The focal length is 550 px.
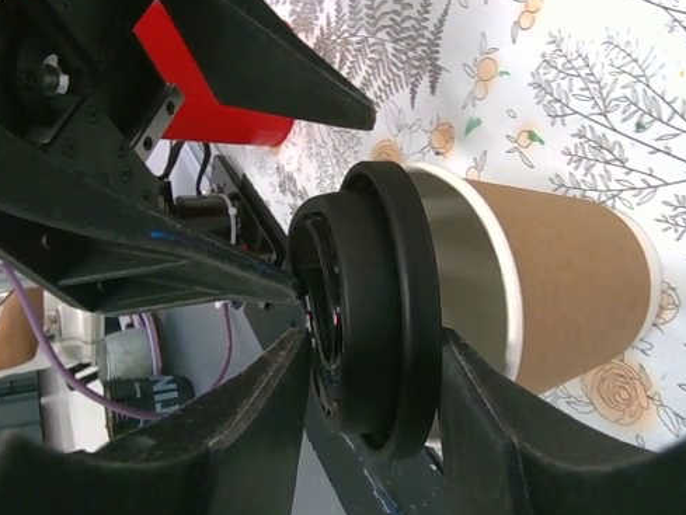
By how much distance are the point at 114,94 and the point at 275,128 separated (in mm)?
240

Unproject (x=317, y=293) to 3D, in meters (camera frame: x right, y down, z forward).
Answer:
(-0.007, 0.011, 0.164)

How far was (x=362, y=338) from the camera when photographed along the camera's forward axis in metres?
0.13

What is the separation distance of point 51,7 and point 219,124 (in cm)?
25.9

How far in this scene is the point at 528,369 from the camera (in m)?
0.15

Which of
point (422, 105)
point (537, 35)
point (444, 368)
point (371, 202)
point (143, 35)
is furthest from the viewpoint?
point (143, 35)

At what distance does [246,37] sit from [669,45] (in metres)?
0.15

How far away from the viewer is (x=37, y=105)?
186mm

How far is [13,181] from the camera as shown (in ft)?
0.48

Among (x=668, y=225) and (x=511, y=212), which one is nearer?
(x=511, y=212)

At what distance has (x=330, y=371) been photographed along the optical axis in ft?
0.49

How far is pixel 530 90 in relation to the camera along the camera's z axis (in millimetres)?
240

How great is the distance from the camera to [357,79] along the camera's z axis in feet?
1.20

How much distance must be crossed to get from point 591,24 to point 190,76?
28.0cm

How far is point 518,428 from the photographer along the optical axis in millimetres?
78

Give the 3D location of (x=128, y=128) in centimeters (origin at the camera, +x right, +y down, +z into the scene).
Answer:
(-8.5, -5.1, 22.5)

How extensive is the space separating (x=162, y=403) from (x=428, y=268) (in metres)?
0.71

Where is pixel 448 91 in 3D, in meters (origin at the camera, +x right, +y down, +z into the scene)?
(0.055, -0.087, 0.288)

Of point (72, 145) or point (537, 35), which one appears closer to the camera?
point (72, 145)

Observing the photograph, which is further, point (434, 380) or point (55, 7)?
point (55, 7)

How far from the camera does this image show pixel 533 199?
16.9 cm

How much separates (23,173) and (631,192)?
0.20 m

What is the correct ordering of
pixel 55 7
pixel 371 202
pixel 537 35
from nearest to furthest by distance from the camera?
1. pixel 371 202
2. pixel 55 7
3. pixel 537 35
